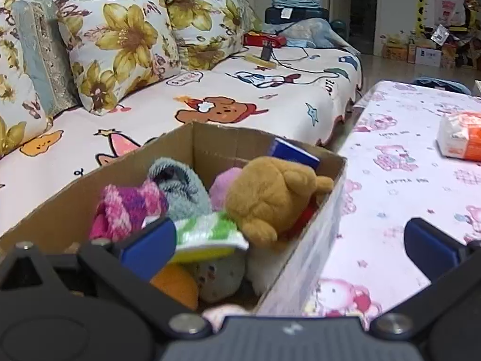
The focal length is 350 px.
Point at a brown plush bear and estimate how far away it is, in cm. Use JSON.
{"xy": [275, 198], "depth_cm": 24.4}
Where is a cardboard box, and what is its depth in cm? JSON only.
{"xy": [307, 240], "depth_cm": 23.0}
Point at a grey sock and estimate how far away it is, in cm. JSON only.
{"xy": [177, 185], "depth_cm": 33.5}
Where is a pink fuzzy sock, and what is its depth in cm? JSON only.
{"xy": [124, 213], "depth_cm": 25.3}
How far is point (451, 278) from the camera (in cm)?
7.5
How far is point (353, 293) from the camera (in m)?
0.29
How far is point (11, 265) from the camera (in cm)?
6.8
